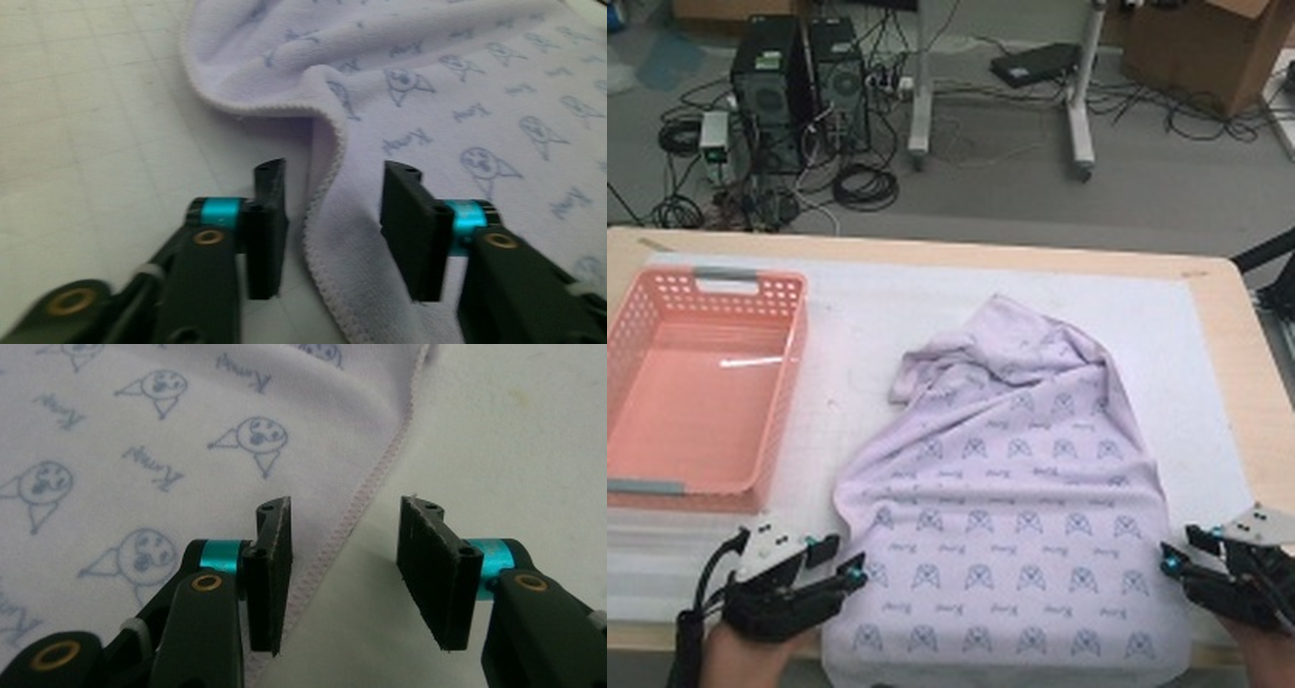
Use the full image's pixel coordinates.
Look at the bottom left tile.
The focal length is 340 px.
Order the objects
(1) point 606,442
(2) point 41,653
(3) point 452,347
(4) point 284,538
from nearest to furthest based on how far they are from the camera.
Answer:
1. (2) point 41,653
2. (4) point 284,538
3. (1) point 606,442
4. (3) point 452,347

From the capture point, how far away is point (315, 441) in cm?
12.0

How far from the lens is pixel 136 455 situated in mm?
119

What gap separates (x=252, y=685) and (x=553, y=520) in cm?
11.2

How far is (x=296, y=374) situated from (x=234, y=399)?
0.027 meters

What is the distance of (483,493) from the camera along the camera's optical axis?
121mm

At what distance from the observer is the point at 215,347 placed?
0.149 metres

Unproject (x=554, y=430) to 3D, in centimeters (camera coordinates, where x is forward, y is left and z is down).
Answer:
(13.4, -10.2, -3.5)

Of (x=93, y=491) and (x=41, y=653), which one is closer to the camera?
(x=41, y=653)

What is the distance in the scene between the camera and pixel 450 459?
128mm

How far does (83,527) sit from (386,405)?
0.383 feet

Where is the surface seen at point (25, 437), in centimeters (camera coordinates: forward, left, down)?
(12.5, 10.2, -2.9)

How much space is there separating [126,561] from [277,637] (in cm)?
5.3

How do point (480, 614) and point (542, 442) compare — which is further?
point (542, 442)

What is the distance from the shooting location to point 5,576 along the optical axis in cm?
9.7

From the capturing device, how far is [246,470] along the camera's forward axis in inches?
4.47

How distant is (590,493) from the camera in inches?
4.73
